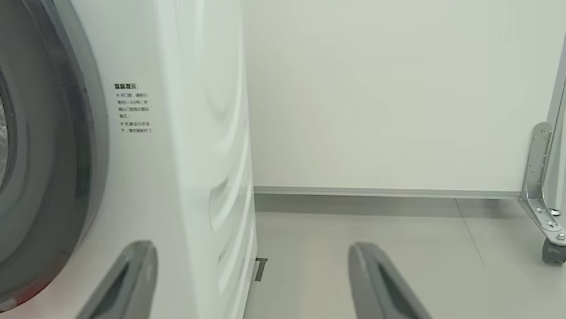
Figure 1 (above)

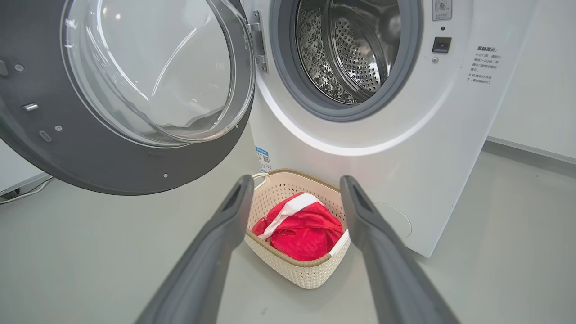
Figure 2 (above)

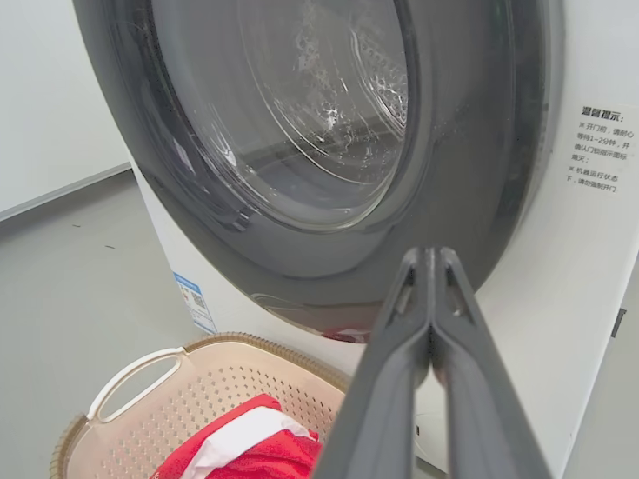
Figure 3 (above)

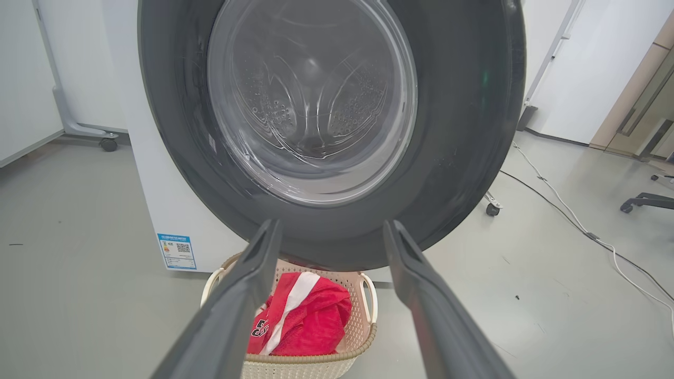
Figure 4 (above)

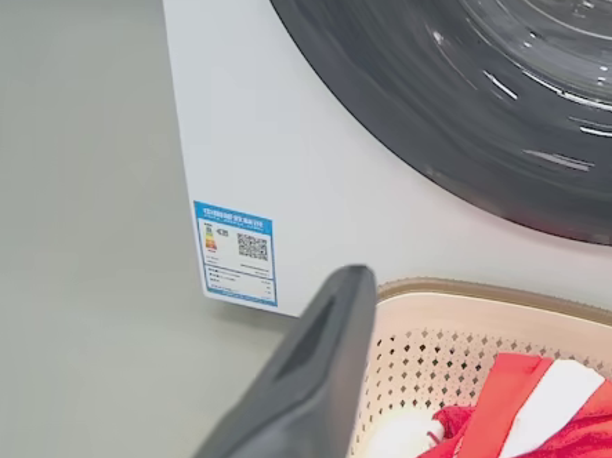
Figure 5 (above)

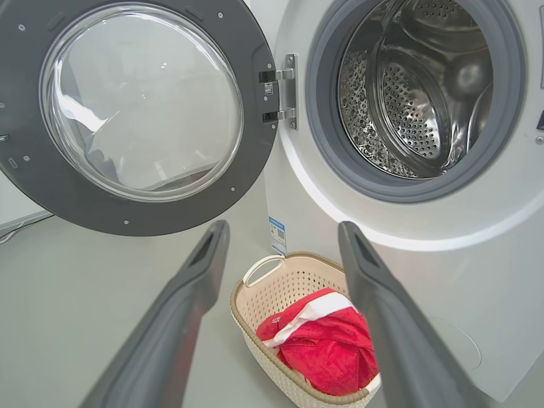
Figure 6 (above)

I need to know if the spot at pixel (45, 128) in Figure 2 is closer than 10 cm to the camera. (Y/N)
N
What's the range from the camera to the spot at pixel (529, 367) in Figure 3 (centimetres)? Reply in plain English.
About 29.4 cm from the camera.
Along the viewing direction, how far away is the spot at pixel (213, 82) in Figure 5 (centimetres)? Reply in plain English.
Approximately 52.8 cm.
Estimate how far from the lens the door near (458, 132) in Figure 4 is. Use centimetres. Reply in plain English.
The door near (458, 132) in Figure 4 sits about 26.9 cm away.
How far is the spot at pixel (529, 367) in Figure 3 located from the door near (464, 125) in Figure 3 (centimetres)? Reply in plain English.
About 19.5 cm.
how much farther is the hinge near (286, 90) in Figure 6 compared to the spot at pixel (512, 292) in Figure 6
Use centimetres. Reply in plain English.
18.2 cm more distance.
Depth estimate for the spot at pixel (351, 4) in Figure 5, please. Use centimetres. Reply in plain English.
I'd say 42.2 cm.
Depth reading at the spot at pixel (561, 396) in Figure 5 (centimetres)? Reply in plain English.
The depth is 40.9 cm.
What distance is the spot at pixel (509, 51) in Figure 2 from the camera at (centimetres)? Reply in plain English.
That's 25.2 cm.
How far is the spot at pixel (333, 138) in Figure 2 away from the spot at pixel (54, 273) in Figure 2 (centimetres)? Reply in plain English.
My estimate is 81.7 cm.
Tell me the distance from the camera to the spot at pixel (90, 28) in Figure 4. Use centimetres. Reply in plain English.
The depth is 78.1 cm.
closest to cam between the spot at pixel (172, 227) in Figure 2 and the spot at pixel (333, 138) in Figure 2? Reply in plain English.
I'd say the spot at pixel (333, 138) in Figure 2.
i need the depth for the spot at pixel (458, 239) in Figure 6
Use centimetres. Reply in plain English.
Maybe 38.9 cm.
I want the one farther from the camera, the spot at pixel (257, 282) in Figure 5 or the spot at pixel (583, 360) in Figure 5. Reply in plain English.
The spot at pixel (257, 282) in Figure 5 lies farther out.
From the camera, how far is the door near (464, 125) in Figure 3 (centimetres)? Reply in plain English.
Its depth is about 21.2 cm.
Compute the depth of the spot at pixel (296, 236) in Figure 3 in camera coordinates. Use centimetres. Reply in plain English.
Maybe 38.6 cm.
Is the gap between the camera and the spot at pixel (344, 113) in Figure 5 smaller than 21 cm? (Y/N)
N
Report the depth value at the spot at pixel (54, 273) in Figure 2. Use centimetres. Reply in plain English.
It's about 56.5 cm away.
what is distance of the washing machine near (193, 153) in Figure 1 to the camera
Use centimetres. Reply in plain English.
Estimated at 48.0 cm.
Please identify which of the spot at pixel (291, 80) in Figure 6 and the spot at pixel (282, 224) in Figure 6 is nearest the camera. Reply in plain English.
I'd say the spot at pixel (291, 80) in Figure 6.
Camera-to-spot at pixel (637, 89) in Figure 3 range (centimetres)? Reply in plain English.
It's roughly 17.7 cm from the lens.
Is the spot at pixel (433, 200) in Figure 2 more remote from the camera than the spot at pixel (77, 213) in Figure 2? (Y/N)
N
